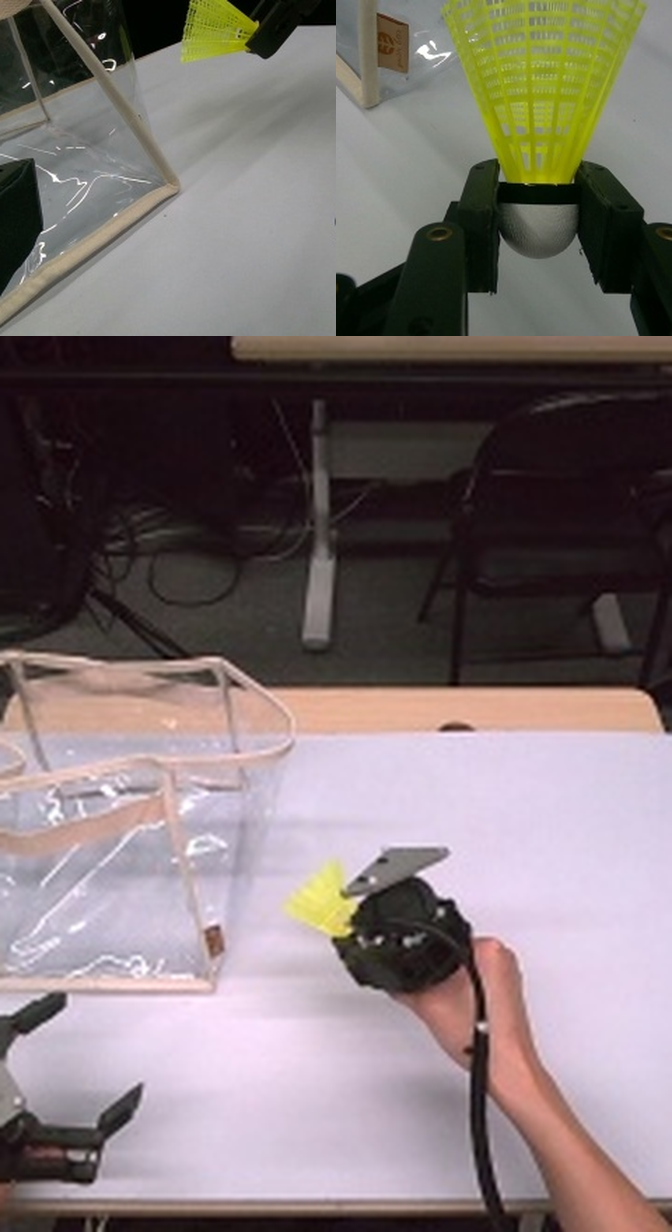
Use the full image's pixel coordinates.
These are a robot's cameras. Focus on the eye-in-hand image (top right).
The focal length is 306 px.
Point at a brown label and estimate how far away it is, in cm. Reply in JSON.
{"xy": [391, 42], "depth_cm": 17.0}
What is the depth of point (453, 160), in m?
0.185
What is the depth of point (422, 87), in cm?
20.6
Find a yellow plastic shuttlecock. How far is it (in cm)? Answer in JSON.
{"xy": [541, 90], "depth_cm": 8.2}
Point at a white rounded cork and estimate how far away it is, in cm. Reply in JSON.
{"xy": [538, 227], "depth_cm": 8.8}
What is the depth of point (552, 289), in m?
0.158
